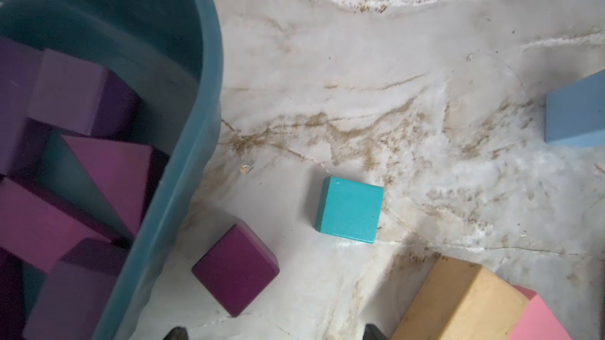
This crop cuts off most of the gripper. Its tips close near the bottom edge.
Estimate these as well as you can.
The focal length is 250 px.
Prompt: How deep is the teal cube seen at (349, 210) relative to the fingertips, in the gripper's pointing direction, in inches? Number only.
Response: 1.9

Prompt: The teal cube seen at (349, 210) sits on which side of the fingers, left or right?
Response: right

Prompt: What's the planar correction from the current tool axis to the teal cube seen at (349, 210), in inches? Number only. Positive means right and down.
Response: [1.5, -1.0]

